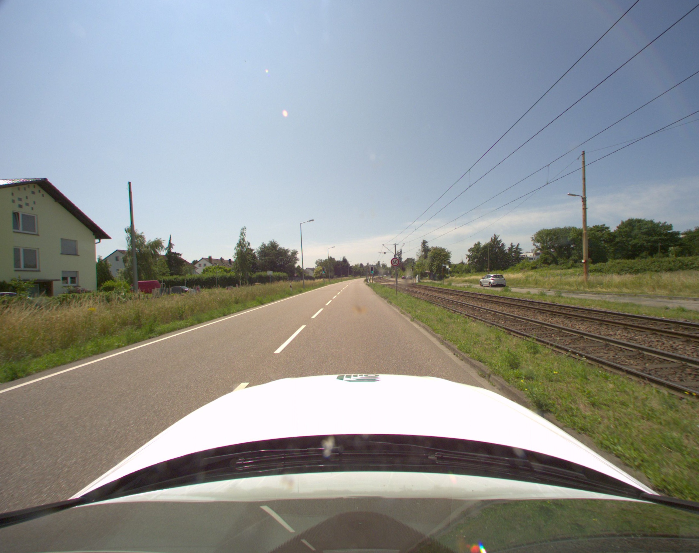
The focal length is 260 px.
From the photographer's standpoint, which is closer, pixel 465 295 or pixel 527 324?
pixel 527 324

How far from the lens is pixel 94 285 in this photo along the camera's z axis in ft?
81.7

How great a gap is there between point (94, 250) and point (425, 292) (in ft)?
105

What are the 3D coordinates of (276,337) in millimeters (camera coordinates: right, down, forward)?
(-1968, 1560, 6589)

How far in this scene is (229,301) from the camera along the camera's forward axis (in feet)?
47.9

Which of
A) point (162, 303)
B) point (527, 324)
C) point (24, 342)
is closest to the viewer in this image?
point (24, 342)

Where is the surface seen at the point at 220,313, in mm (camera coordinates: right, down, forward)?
(-5714, 1621, 11189)

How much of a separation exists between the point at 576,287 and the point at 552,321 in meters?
16.5

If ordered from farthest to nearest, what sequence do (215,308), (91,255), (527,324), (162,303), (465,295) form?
1. (91,255)
2. (465,295)
3. (215,308)
4. (162,303)
5. (527,324)

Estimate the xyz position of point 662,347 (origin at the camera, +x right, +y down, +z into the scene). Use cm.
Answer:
(672, 155, 571)

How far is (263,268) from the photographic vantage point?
68762mm

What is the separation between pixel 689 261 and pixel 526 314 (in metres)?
44.2

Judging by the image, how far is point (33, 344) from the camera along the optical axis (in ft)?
18.7

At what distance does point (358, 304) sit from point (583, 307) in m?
9.87

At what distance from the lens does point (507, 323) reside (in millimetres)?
9137

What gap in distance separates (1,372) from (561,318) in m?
13.9

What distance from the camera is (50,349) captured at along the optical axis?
19.4 feet

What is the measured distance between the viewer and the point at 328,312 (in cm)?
1097

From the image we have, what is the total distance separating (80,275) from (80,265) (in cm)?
97

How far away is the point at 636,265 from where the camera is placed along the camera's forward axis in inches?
1382

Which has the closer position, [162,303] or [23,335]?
[23,335]

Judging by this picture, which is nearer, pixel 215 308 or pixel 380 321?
pixel 380 321

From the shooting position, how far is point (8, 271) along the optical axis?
18.1 metres
